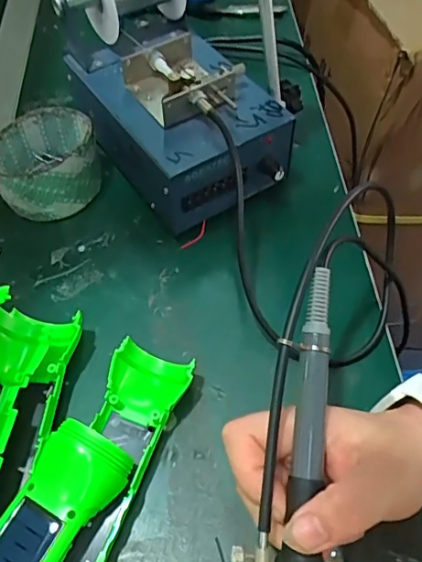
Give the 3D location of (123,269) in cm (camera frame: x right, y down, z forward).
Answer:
(-6.8, -0.9, 40.9)

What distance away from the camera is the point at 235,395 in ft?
1.143

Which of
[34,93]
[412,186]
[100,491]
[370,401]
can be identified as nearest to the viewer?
[100,491]

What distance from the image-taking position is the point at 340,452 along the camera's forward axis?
0.246m

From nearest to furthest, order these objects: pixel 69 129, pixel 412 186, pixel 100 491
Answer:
pixel 100 491 → pixel 69 129 → pixel 412 186

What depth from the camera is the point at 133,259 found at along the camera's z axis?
1.360ft

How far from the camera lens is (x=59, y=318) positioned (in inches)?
15.13

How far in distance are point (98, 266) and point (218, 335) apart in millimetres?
111

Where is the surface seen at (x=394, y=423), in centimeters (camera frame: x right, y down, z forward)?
(9.5, 7.4, 27.3)

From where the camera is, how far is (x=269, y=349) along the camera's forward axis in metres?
0.371

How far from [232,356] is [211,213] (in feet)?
0.397

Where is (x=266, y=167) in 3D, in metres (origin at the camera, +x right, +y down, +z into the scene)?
(0.044, -0.089, 0.416)

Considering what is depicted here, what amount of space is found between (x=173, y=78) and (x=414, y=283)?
1.833 ft

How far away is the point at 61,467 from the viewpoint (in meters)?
0.282

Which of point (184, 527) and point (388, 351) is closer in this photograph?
point (184, 527)

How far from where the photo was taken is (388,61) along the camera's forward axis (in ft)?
1.711

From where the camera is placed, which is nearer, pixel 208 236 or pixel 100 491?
pixel 100 491

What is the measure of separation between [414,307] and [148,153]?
624 millimetres

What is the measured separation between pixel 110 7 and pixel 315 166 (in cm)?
20.9

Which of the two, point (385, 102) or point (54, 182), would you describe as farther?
point (385, 102)

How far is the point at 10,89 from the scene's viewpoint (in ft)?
1.792

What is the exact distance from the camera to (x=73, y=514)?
0.276m

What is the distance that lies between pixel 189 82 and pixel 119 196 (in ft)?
0.367
